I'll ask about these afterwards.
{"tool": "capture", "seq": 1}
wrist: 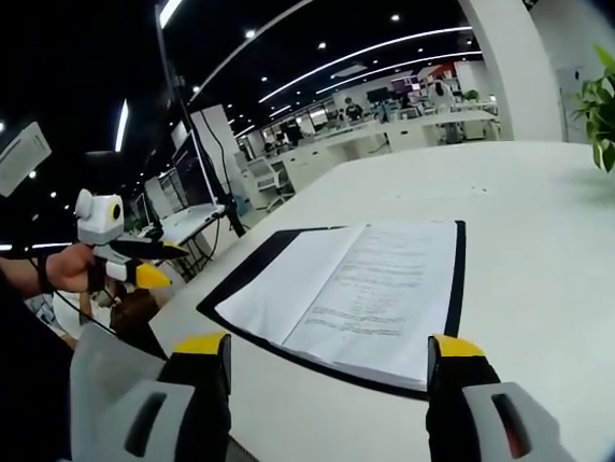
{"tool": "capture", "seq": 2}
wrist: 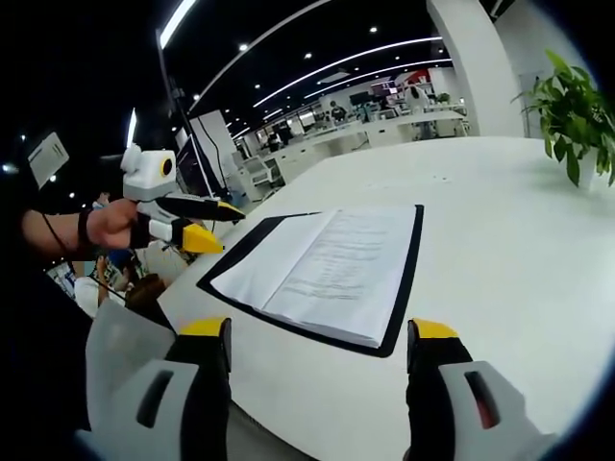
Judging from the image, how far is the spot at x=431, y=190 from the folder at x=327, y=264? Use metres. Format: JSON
{"result_m": 0.315}
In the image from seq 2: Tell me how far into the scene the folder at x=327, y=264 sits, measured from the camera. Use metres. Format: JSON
{"result_m": 0.329}
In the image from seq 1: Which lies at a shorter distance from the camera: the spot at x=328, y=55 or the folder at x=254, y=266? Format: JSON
{"result": "folder at x=254, y=266"}
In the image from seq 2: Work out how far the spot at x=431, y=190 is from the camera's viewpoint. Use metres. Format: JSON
{"result_m": 0.423}
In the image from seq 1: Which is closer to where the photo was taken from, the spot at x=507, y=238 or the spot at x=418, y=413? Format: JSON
{"result": "spot at x=418, y=413"}
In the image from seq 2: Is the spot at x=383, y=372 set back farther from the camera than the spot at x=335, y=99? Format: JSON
{"result": false}
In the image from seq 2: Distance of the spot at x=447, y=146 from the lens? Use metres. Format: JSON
{"result_m": 0.673}
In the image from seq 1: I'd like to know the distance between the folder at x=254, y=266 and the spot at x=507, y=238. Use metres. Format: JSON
{"result_m": 0.512}
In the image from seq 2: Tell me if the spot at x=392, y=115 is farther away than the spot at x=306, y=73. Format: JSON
{"result": false}
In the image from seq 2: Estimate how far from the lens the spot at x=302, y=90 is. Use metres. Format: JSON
{"result_m": 4.731}
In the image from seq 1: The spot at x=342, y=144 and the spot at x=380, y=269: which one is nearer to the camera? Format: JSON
{"result": "spot at x=380, y=269"}
